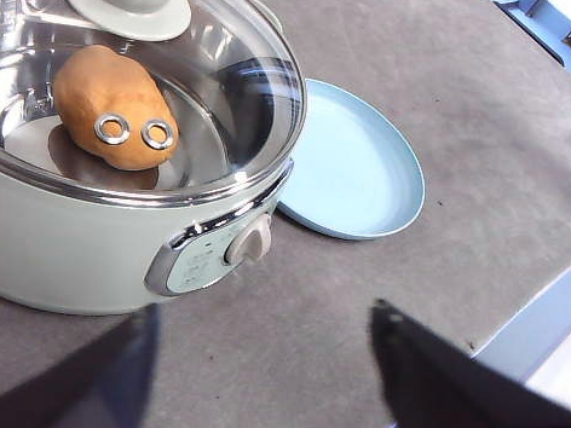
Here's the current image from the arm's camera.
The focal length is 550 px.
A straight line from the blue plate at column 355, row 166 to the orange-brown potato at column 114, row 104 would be 278 millimetres long.
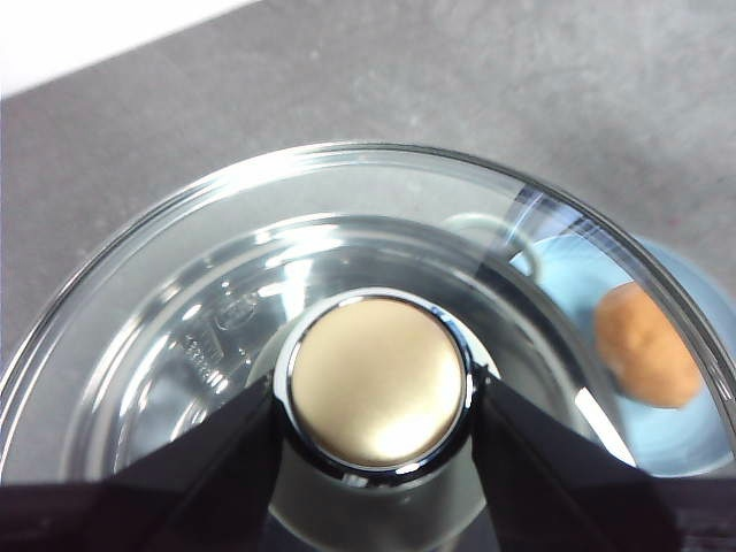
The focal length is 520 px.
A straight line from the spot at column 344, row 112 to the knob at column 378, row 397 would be 493 millimetres long.
